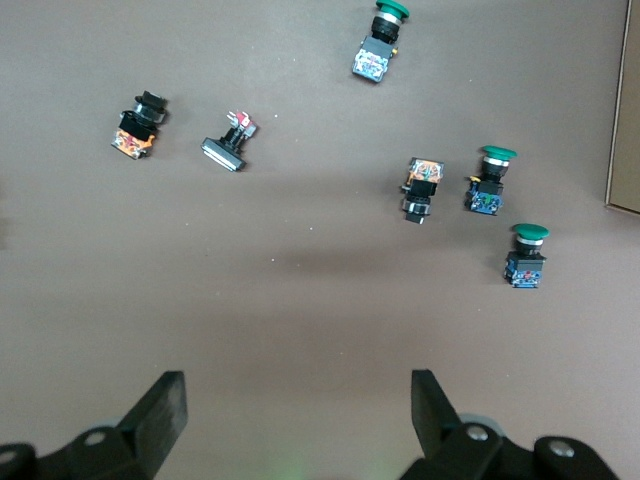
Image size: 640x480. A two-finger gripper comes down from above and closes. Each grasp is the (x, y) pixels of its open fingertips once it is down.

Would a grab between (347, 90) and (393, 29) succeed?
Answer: No

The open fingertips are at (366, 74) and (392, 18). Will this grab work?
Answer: No

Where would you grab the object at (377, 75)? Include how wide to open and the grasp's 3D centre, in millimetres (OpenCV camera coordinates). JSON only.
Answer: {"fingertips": [[347, 51], [393, 71]], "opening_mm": 57, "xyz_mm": [55, -204, 437]}

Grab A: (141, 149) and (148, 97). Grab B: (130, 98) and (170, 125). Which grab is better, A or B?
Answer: B

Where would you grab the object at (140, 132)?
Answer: [[111, 116], [164, 158]]

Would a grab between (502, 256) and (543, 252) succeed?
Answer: Yes

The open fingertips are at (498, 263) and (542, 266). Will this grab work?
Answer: Yes

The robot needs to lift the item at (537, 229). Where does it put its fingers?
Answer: [[501, 253], [546, 255]]

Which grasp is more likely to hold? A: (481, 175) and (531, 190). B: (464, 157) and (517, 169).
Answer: B

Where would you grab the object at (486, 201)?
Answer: [[462, 175], [506, 182]]

